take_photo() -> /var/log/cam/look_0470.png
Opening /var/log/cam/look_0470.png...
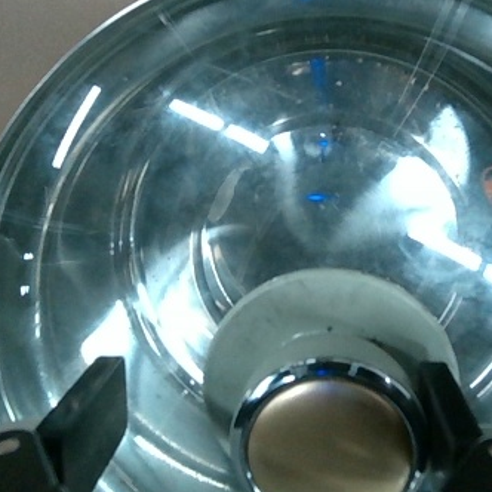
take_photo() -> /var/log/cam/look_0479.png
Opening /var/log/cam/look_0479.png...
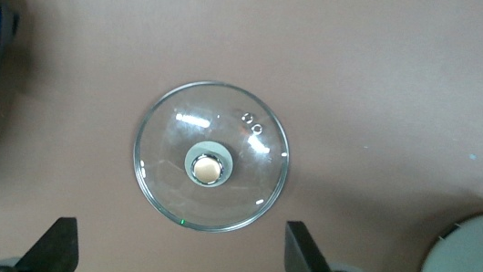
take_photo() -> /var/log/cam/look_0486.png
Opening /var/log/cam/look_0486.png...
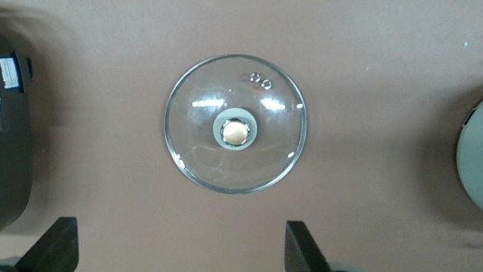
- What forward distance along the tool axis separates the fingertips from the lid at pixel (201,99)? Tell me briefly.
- Roughly 44.2 centimeters ahead of the tips.
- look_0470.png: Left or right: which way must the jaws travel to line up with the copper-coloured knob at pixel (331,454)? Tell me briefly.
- The copper-coloured knob at pixel (331,454)? right.
